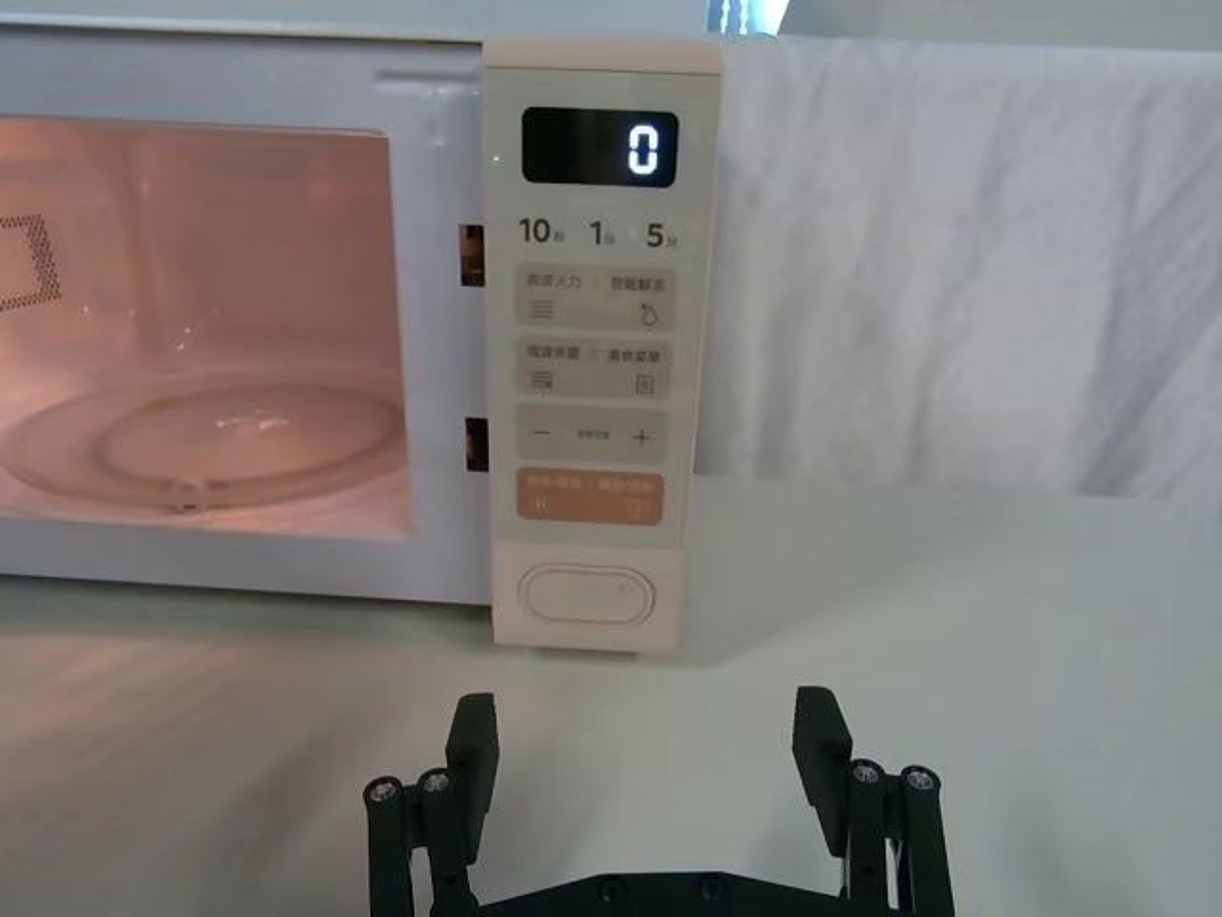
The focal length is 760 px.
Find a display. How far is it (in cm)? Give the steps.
Location: (602, 146)
Opposite edges: (523, 145), (677, 150)
Span in the image = √((677 − 523)² + (150 − 145)²) = 154 px
Actual span ≈ 5.2 cm
Distance from the camera = focal length × actual span / span in the image = 760 × 5.2 / 154 = 25.7 cm
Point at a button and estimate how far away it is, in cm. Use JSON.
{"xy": [587, 595], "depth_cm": 32.2}
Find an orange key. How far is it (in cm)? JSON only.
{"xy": [587, 497], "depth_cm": 30.4}
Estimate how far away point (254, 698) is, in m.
0.311
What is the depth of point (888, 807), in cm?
14.2
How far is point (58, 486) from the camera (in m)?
0.357
